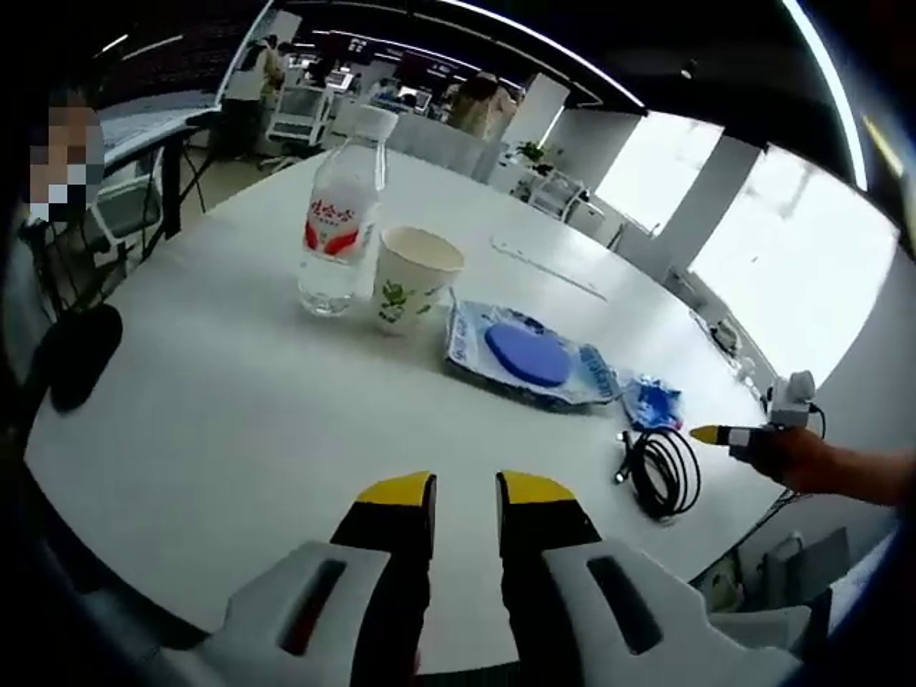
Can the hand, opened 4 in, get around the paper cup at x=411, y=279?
yes
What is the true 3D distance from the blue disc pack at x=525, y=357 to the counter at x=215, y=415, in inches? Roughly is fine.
roughly 11 in
